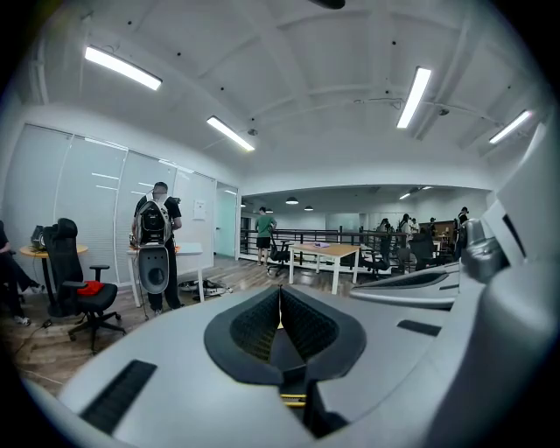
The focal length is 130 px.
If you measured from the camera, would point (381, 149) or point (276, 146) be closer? Of point (381, 149) and point (276, 146), nearest the camera position is point (381, 149).
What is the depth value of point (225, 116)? Seen from the camera, point (225, 116) lies at a depth of 8.7ft.
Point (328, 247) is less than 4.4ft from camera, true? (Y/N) N.
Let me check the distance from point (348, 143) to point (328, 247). distance from point (348, 143) to point (328, 247) is roughly 9.7ft
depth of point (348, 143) The range from the camera to point (348, 143) is 10.3ft.
